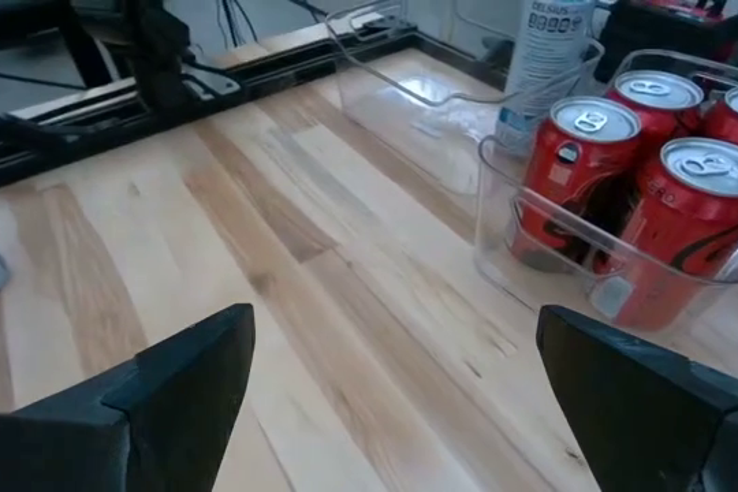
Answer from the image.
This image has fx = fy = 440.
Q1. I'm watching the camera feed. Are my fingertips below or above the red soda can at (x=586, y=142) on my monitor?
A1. below

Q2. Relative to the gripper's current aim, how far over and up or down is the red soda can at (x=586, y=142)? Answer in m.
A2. 0.129 right, 0.022 up

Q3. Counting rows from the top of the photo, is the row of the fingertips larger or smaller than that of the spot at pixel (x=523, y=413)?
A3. smaller

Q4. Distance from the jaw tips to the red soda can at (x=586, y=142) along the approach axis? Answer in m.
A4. 0.180

